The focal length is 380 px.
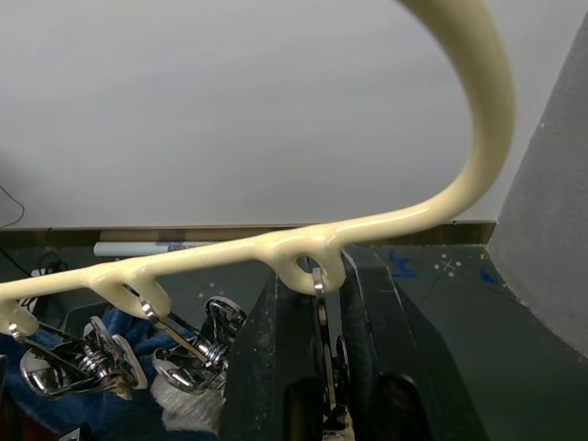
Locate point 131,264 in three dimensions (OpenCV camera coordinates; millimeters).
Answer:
(-35, 9, 82)

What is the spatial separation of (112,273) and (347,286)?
0.05m

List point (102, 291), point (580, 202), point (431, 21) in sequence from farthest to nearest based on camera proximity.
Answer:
point (580, 202) → point (102, 291) → point (431, 21)

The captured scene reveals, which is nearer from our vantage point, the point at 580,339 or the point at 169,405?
the point at 169,405

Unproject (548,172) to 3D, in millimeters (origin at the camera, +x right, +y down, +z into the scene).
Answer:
(557, -105, 838)

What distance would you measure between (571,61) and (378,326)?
0.91 meters

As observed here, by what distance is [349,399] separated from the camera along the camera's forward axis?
7.0 centimetres

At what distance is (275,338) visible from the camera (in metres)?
0.07

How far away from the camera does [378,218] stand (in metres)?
0.07

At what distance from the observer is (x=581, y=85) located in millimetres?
717

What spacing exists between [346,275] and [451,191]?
0.03 metres

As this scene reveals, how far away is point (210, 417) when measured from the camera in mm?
104

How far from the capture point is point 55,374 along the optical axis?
0.10m

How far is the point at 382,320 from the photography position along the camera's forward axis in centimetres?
6.8

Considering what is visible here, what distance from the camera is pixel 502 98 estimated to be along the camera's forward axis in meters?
0.06

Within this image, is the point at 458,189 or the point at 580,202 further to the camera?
the point at 580,202

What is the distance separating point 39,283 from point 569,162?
0.93m

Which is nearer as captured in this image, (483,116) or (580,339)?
(483,116)

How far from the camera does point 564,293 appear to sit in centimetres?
84.9

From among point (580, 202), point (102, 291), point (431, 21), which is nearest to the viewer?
point (431, 21)

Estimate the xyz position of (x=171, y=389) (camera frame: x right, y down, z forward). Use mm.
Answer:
(-34, 47, 106)

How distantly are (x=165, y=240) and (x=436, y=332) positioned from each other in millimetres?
1212

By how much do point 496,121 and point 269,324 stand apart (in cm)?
5.3
